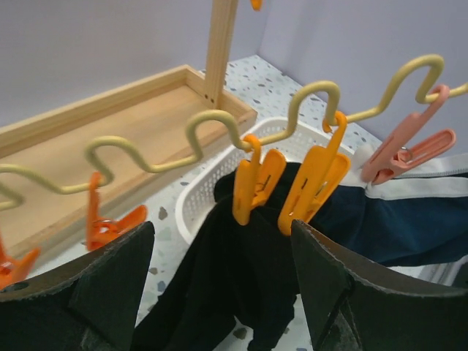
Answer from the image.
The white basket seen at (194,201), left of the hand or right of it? Left for the white basket seen at (194,201).
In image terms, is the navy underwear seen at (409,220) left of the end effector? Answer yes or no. No
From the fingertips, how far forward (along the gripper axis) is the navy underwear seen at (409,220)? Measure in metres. Roughly 0.045 metres.
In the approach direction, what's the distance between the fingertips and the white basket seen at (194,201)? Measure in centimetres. Roughly 18.8 centimetres ahead of the tips.
